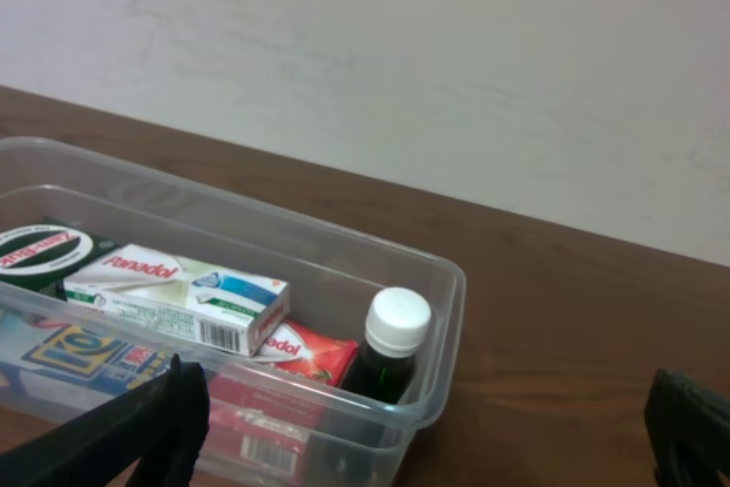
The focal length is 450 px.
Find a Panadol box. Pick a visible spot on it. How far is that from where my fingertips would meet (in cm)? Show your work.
Where the fingertips would meet: pixel (425, 402), depth ≈ 9.5 cm
Panadol box: pixel (200, 301), depth ≈ 25.9 cm
Forward = object depth - fingertip depth = 25.9 - 9.5 = 16.4 cm
Right of the fingertips ≈ -13.2 cm
Down from the fingertips ≈ 0.2 cm
Straight-line distance = sqrt(forward^2 + right^2 + down^2) = sqrt(16.4^2 + (-13.2)^2 + 0.2^2) = 21.1 cm
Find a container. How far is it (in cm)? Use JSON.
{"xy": [125, 201], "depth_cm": 30.7}
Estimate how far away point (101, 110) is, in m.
0.592
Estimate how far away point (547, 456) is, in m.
0.299
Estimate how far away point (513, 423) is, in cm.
31.6
